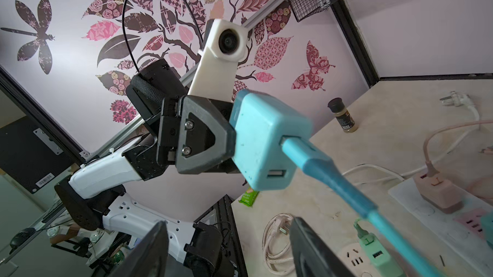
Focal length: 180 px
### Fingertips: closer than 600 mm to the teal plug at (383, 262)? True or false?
True

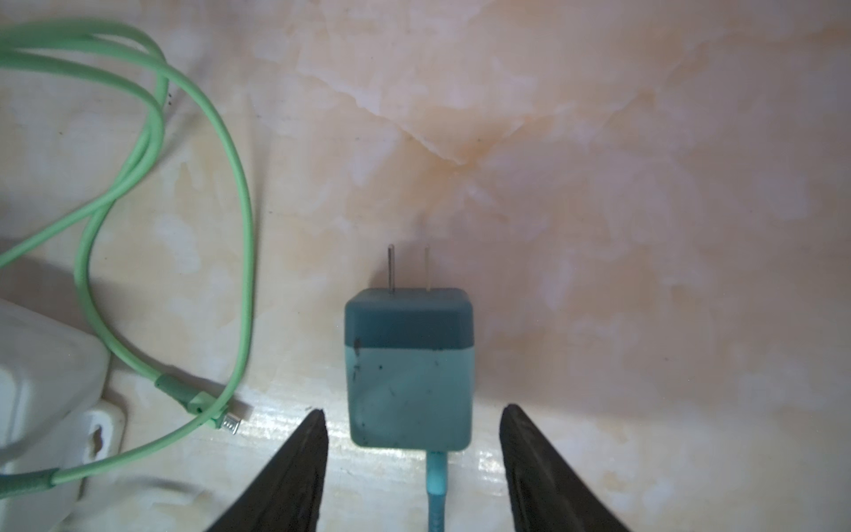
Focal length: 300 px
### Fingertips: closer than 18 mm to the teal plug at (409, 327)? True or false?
False

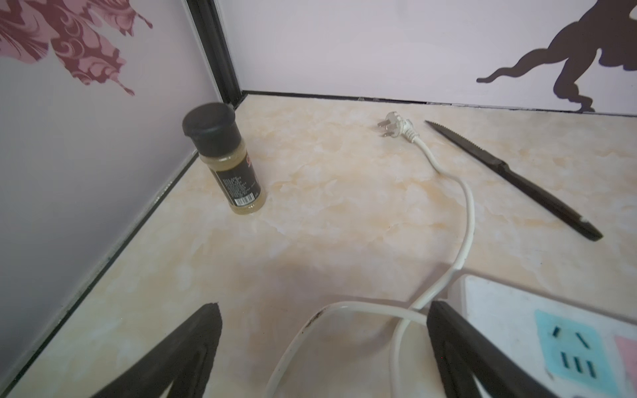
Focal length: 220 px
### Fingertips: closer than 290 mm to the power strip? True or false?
True

